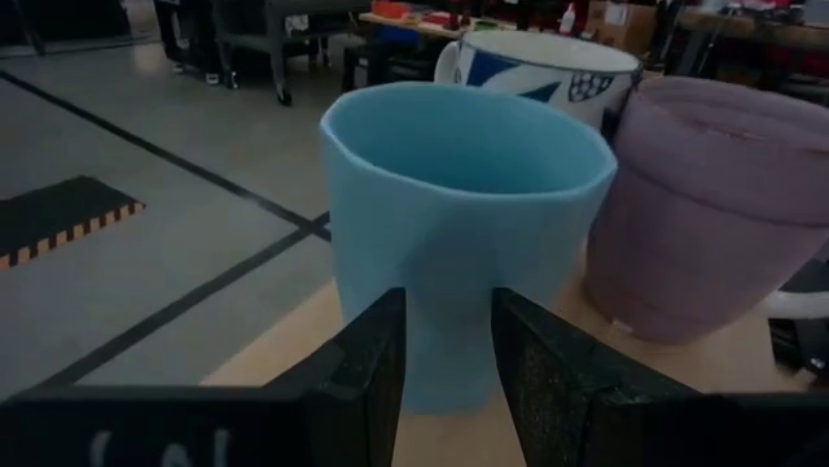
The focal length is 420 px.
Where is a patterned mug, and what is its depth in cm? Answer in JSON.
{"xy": [525, 64], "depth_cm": 17.3}
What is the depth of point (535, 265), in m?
0.11
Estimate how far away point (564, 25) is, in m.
2.46
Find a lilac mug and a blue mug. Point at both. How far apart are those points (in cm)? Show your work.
Lilac mug: pixel (709, 228), depth ≈ 15.3 cm
Blue mug: pixel (470, 174), depth ≈ 16.4 cm
Offset in the image plane ≈ 8.9 cm
Depth offset = 16.4 − 15.3 = 1.1 cm
Straight-line distance = √(offset in the image plane² + depth offset²) = √(8.9² + 1.1²) = 9.0 cm
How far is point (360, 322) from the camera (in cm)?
8.3
